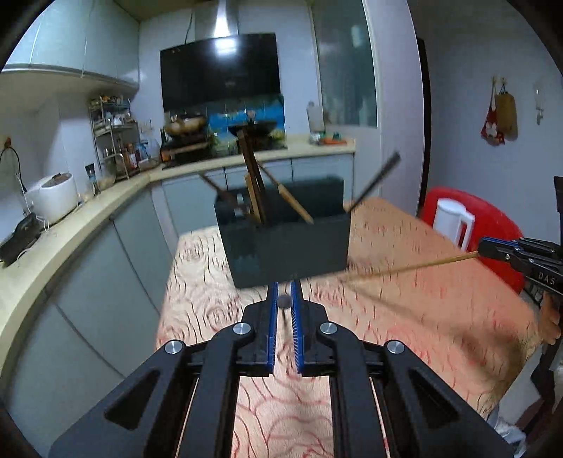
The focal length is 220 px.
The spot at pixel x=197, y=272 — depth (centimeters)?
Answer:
42.3 cm
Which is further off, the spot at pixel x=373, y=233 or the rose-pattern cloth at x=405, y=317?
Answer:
the spot at pixel x=373, y=233
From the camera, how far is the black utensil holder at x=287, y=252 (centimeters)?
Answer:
34.6 cm
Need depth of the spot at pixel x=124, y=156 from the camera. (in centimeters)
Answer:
102.9 cm
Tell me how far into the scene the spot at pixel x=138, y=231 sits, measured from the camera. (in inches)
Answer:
33.8 in
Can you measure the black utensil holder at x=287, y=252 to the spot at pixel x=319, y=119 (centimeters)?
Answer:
144.4 cm
